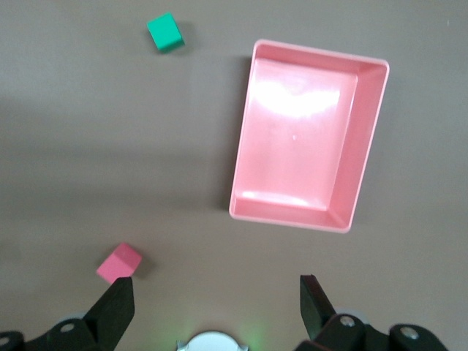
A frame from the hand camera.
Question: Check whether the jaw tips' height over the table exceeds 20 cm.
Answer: Yes.

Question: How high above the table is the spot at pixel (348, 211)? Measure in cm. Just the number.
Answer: 7.9

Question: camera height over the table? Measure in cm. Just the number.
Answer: 61.2

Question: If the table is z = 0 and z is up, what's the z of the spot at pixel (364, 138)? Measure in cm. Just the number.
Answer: 7.5

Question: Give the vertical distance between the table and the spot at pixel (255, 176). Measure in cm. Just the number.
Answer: 0.0

